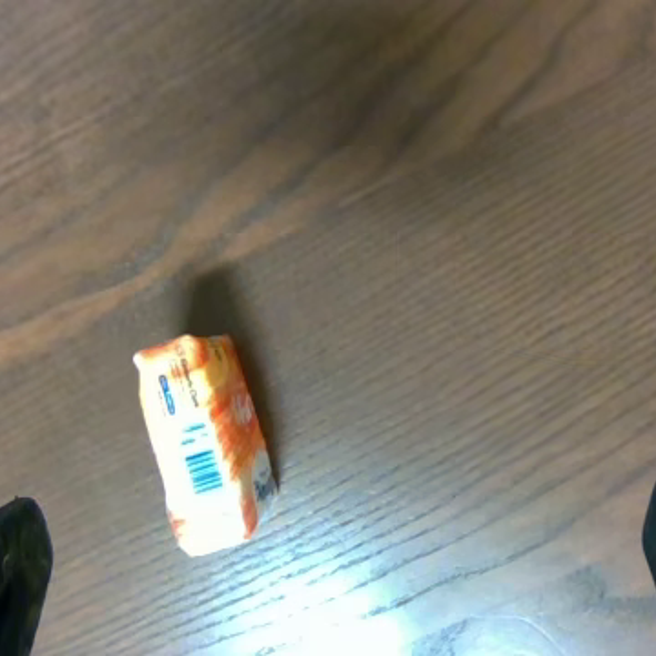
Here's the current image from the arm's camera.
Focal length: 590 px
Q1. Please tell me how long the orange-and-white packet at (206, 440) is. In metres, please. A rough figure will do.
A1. Around 0.07 metres, longest side.

